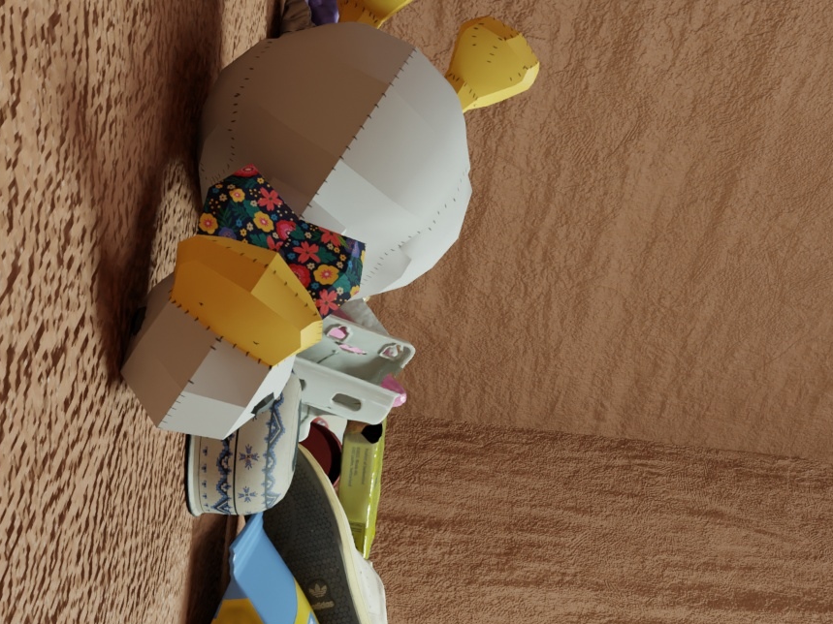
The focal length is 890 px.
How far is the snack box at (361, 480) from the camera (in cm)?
90.8
